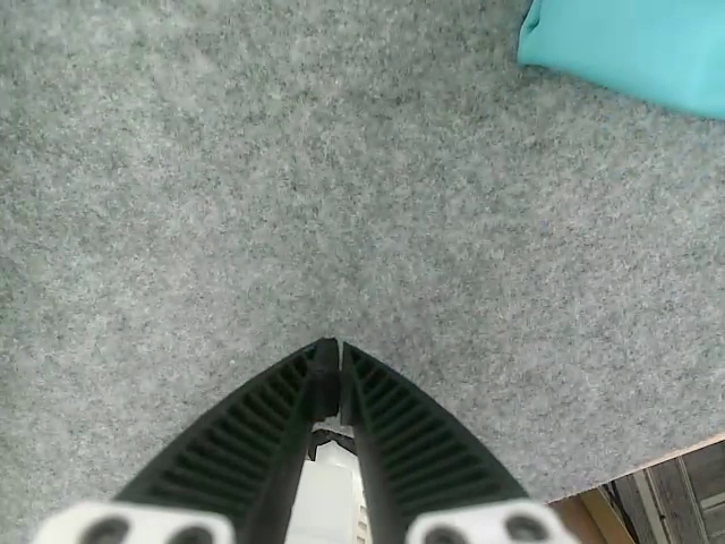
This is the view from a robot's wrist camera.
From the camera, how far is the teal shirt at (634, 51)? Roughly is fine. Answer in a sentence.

That's 19 centimetres.

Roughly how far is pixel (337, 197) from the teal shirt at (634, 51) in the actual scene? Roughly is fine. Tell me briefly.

13 centimetres

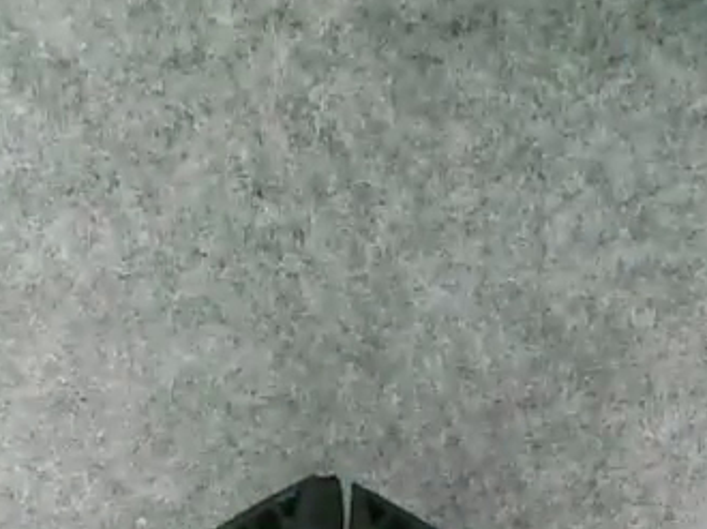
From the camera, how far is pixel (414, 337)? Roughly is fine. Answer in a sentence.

That's 23 centimetres.

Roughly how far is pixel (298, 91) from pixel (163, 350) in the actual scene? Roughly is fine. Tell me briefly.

7 centimetres

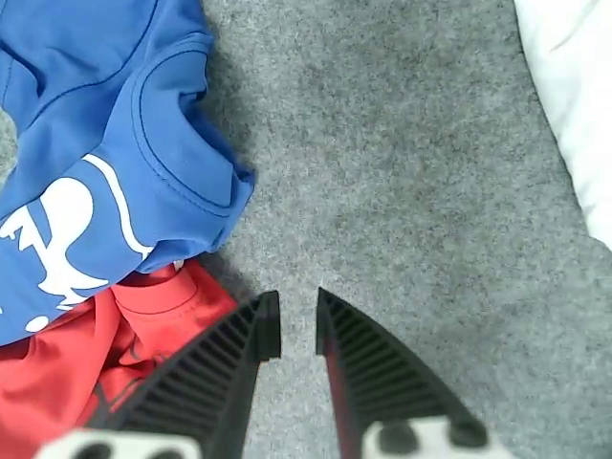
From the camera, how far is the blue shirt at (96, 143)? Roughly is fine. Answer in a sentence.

That's 21 centimetres.

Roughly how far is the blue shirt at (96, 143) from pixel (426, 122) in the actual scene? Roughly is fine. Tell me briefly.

17 centimetres

